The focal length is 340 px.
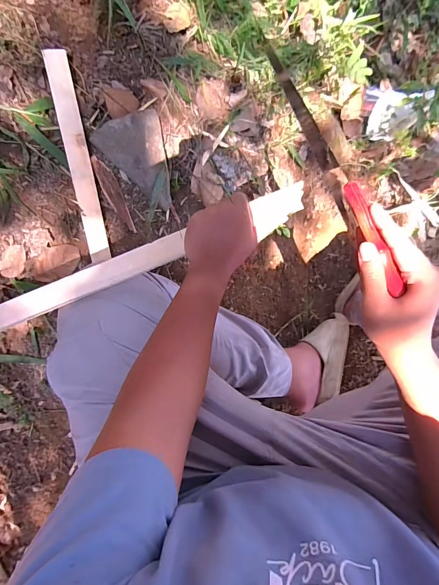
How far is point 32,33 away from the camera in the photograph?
557 millimetres

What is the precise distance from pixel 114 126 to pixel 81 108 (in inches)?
3.25

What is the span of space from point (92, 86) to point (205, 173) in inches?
9.92

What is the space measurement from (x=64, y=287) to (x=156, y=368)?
21.8cm

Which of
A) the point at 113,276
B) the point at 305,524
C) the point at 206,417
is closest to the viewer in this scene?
the point at 305,524

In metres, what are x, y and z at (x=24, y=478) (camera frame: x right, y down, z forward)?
(-0.429, 0.408, 0.740)

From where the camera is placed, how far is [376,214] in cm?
35.6

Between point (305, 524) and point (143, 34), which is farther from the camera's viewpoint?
point (143, 34)

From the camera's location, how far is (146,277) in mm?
578

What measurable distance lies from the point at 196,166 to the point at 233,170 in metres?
0.088

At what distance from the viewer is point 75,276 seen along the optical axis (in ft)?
1.652

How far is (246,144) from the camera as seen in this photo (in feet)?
2.385

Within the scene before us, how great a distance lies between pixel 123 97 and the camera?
61.2cm

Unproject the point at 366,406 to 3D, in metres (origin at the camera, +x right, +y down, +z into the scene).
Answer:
(0.209, 0.161, 0.486)

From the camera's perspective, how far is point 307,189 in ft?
2.821

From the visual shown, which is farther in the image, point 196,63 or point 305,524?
point 196,63

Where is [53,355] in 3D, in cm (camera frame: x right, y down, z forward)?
(-24.5, 9.3, 49.5)

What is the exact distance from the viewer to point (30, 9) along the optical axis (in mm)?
549

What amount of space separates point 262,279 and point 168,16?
21.50 inches

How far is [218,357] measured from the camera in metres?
0.602

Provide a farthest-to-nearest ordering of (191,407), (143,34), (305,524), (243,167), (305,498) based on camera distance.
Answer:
1. (243,167)
2. (143,34)
3. (191,407)
4. (305,498)
5. (305,524)

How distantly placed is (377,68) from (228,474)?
3.810 feet

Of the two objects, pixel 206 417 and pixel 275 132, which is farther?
pixel 275 132
